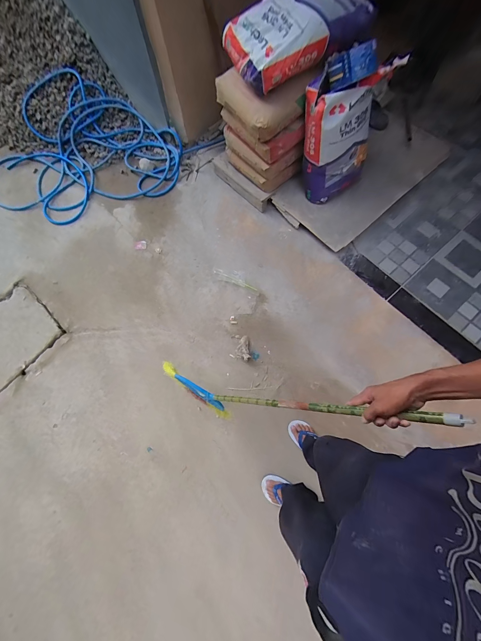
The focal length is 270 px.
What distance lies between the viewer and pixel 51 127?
188.4cm

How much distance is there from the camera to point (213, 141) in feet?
5.700

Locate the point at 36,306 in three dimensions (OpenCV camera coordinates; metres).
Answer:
(-1.171, -0.079, 1.544)

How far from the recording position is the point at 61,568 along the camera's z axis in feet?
3.569

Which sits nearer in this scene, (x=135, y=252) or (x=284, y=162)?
(x=284, y=162)

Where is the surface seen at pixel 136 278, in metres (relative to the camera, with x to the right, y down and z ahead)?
(-0.617, -0.249, 1.602)

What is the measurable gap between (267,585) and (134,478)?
0.687 m

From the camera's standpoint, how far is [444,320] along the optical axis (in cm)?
128.8

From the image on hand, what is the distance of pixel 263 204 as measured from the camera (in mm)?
1546

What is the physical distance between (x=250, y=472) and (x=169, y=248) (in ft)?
4.233

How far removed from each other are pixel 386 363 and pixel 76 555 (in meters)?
1.577

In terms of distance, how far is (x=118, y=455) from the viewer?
1.254 metres

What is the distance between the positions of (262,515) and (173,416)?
571mm

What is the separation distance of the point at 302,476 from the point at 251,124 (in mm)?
1596

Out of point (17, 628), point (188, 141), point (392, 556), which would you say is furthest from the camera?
point (188, 141)

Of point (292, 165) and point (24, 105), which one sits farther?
point (24, 105)

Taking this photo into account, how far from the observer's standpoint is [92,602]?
3.494 ft

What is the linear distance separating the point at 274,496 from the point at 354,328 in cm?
84.5

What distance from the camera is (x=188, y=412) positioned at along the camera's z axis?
1293mm

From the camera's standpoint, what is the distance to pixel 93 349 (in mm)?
1437

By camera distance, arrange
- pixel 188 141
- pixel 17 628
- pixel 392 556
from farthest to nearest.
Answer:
1. pixel 188 141
2. pixel 17 628
3. pixel 392 556

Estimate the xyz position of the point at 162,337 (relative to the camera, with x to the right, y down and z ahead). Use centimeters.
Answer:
(-41.5, 8.9, 142.9)

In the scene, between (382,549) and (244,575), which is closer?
(382,549)
